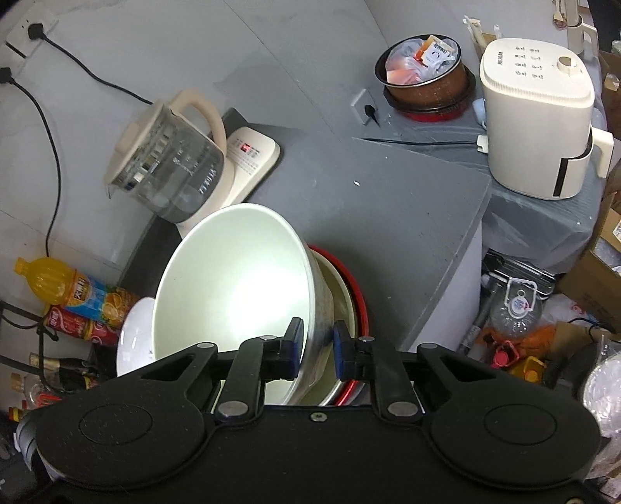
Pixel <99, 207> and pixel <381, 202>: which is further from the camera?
pixel <99, 207>
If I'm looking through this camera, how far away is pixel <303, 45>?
55.9cm
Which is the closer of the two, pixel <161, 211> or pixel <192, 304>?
pixel <192, 304>
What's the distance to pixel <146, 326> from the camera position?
43.0cm
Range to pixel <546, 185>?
37.6cm
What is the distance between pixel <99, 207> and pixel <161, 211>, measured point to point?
17.8cm
